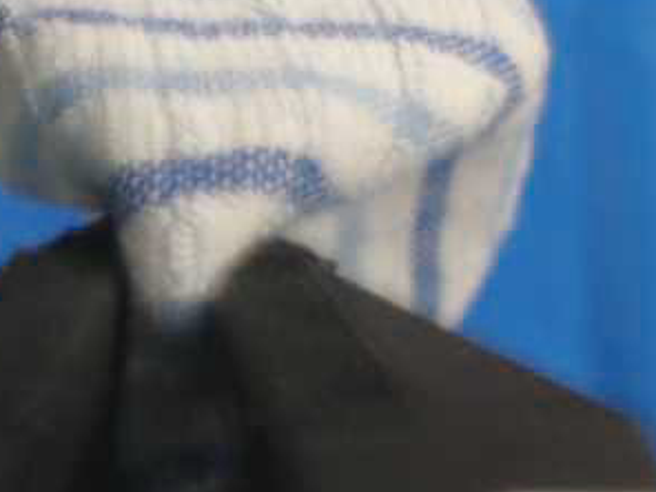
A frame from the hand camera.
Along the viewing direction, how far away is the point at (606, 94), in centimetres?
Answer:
62.0 cm
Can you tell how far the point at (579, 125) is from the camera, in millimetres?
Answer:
610 mm
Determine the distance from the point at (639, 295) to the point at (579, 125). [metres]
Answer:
0.084 m
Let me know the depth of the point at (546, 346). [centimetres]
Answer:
54.8 cm
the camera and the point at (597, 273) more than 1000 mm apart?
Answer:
No
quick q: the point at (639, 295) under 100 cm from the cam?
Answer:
Yes
